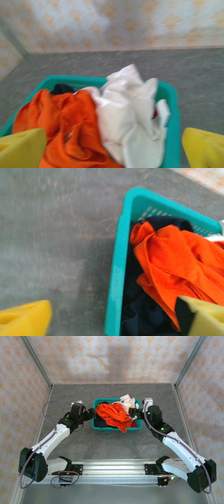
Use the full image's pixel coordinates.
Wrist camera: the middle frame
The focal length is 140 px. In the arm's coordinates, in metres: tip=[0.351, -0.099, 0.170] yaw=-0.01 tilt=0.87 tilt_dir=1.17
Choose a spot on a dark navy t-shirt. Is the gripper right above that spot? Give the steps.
Dark navy t-shirt: at (140, 318)
Where the gripper would land: (74, 301)
Offset right in the image ≈ 0.066 m
Offset up in the image ≈ -0.019 m
Image right, in the arm's axes = (cos(yaw), sin(yaw)) = (cos(-0.01), sin(-0.01)) = (1.000, -0.010)
Image up, in the arm's axes = (-sin(yaw), cos(yaw)) = (0.010, 1.000)
Move = offset right · image right + offset up · image up = 0.066 · (1.000, -0.010) + (-0.019) · (0.010, 1.000) = (0.066, -0.020) m
New position = tip + move = (0.351, -0.099) + (0.066, -0.020) = (0.417, -0.119) m
Distance to move = √(0.066² + (-0.020)²) = 0.069 m
Lined up (within 0.02 m)? 0.069 ≥ 0.02, so no
